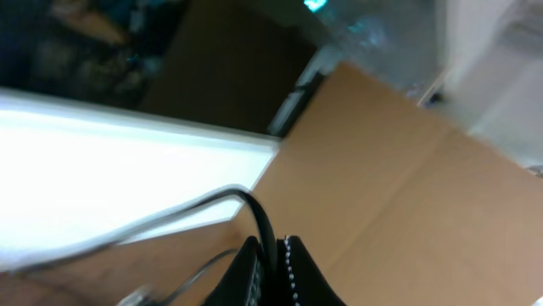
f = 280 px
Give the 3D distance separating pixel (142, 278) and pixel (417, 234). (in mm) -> 779 mm
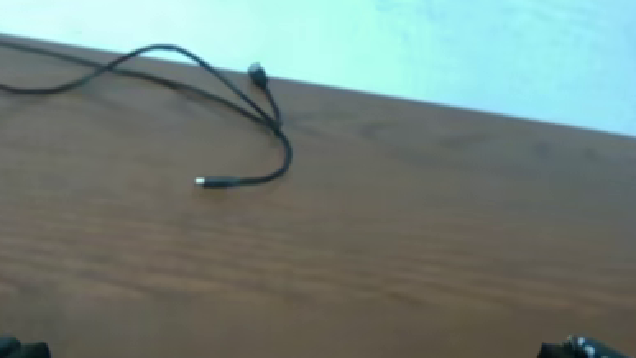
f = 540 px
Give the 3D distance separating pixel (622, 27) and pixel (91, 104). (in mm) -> 656 mm
